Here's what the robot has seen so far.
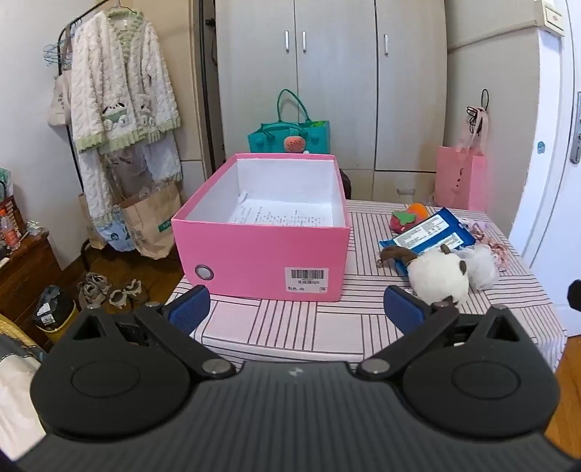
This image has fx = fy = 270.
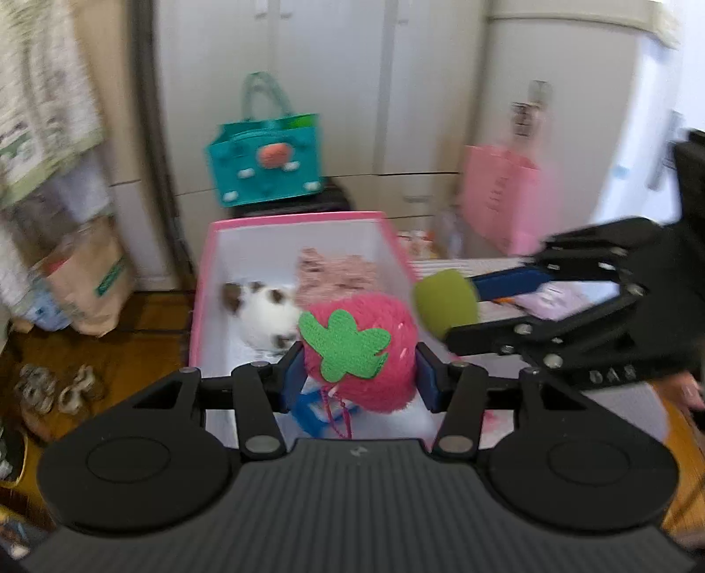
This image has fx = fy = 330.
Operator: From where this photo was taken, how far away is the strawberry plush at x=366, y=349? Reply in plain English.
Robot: I'd say 0.138 m.
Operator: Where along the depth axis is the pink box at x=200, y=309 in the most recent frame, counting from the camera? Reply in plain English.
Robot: Roughly 0.260 m from the viewpoint.
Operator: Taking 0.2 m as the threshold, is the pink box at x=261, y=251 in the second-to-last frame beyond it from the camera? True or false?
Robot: True
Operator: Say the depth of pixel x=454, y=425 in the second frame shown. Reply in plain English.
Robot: Looks like 0.067 m.
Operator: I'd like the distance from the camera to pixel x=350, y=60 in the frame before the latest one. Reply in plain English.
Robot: 0.988 m, roughly.
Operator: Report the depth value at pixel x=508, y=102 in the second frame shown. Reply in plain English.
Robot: 0.873 m, roughly.
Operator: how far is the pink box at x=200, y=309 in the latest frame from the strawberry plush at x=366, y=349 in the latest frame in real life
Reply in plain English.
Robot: It comes to 0.184 m.
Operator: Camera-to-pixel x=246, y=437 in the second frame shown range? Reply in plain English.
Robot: The camera is 0.062 m from pixel x=246, y=437 in the second frame shown.
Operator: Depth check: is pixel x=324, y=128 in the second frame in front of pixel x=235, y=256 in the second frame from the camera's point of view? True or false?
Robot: False
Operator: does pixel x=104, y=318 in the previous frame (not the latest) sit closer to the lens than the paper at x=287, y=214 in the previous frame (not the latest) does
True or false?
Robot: True
